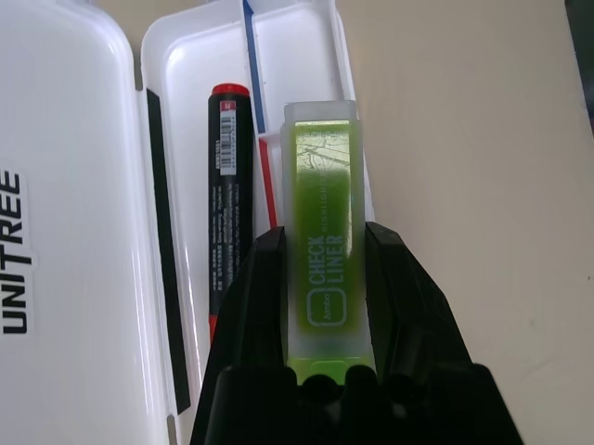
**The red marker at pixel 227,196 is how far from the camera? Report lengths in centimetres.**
Roughly 14.4 centimetres.

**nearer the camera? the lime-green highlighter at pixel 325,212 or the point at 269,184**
The closer one is the lime-green highlighter at pixel 325,212.

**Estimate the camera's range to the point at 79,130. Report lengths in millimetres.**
142 millimetres or so.

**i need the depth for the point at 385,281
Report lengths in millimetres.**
That's 90 millimetres.

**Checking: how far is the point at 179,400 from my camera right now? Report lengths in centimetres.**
Its depth is about 15.0 centimetres.

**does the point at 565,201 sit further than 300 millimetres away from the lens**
no

